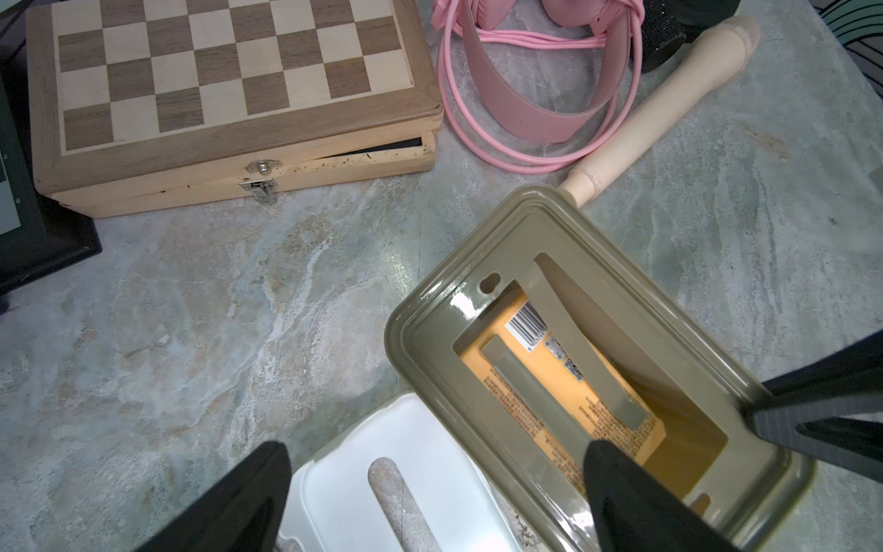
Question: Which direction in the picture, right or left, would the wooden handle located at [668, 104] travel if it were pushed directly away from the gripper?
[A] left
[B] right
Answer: [B] right

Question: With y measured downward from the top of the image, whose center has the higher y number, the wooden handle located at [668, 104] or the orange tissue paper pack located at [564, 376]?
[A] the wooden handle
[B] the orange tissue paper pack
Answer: [B] the orange tissue paper pack

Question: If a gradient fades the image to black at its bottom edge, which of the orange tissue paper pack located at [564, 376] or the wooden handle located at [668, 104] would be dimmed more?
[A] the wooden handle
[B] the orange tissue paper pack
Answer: [B] the orange tissue paper pack

